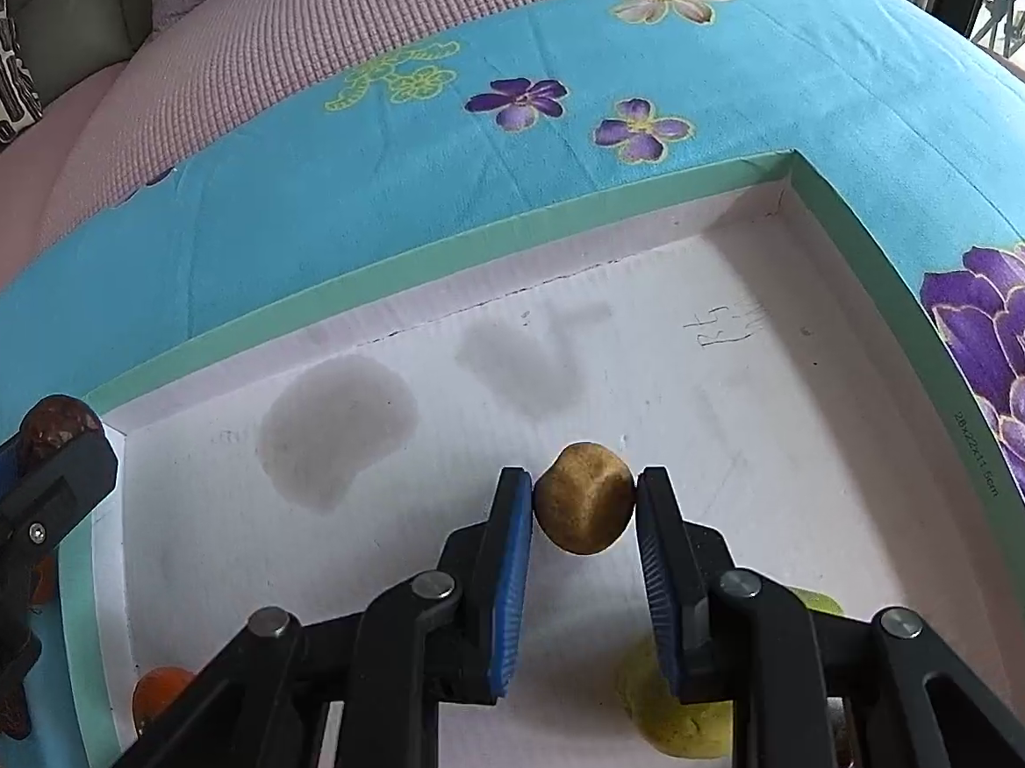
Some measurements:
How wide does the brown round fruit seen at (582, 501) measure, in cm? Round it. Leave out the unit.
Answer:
2
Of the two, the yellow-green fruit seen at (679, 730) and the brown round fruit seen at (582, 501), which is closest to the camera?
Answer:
yellow-green fruit
